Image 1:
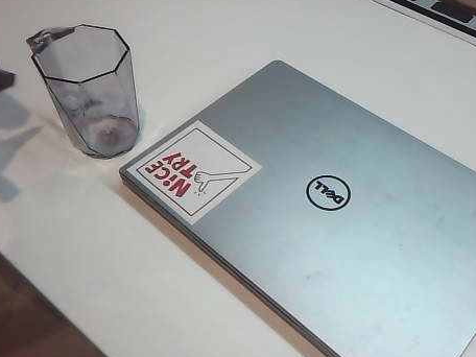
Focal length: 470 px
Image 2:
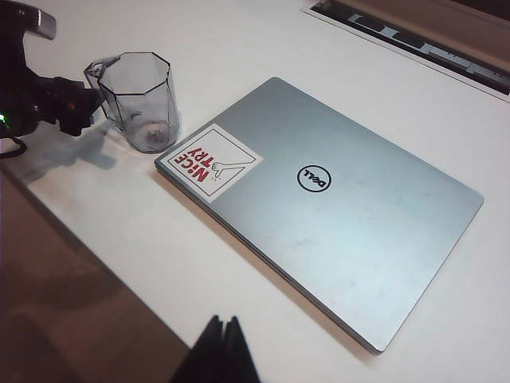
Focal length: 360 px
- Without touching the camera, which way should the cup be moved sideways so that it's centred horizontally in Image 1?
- Right.
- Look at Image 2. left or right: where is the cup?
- Left.
